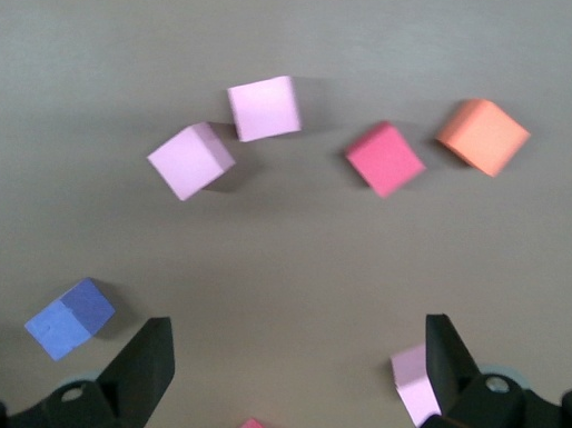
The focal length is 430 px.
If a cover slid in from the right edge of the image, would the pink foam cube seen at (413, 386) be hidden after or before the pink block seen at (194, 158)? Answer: before
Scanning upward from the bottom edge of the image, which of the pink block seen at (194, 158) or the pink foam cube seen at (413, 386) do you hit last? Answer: the pink block
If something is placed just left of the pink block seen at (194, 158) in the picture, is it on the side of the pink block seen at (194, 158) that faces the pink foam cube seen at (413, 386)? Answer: no
